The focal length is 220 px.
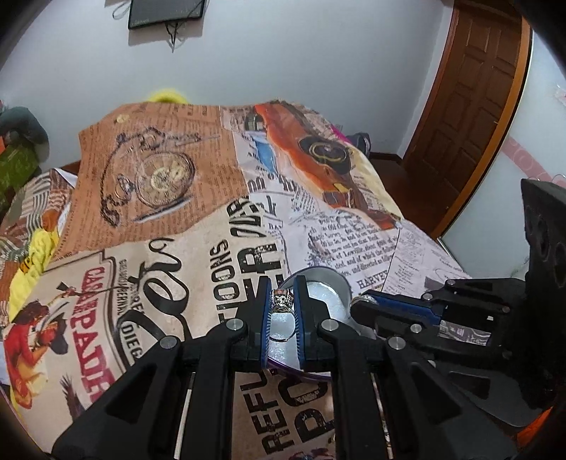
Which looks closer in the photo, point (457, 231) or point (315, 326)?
point (315, 326)

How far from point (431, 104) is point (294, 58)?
1302 mm

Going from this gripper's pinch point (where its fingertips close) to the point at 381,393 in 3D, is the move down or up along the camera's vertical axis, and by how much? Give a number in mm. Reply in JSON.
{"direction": "down", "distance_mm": 24}

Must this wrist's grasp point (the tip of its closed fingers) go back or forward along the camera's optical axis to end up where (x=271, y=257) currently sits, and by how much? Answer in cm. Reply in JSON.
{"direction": "forward", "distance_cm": 8.4}

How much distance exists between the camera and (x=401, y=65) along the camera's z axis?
3.884 ft

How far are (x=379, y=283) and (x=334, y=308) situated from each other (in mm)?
81

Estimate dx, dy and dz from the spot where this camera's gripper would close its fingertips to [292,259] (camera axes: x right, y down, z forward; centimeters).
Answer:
(0.9, -0.2, 9.4)

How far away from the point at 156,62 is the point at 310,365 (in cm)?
134.8

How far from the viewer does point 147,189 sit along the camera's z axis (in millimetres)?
358

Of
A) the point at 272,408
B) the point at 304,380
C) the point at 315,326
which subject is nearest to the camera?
the point at 315,326

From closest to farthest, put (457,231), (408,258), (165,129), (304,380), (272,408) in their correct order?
(272,408) < (304,380) < (408,258) < (165,129) < (457,231)

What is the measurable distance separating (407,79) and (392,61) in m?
0.26

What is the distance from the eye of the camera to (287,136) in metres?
0.58

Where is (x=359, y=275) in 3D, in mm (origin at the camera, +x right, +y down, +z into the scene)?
(85, 53, 227)

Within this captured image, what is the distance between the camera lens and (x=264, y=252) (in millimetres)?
215

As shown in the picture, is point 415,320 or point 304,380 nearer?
point 415,320

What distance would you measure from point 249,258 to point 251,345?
13.8 cm

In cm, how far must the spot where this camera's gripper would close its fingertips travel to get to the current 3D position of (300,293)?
3.0

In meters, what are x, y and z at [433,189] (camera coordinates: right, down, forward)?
(1.351, -0.348, 1.597)

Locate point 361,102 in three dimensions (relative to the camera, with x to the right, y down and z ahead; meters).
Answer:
(0.593, -0.965, 1.393)

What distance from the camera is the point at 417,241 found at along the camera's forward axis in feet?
0.91

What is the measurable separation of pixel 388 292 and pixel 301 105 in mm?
663

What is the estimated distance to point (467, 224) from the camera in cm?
88.0

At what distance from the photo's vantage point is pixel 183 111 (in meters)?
0.52

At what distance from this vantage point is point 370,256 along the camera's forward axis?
247 millimetres

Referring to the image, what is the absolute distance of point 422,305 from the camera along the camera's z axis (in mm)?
109

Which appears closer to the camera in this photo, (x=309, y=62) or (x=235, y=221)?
(x=235, y=221)
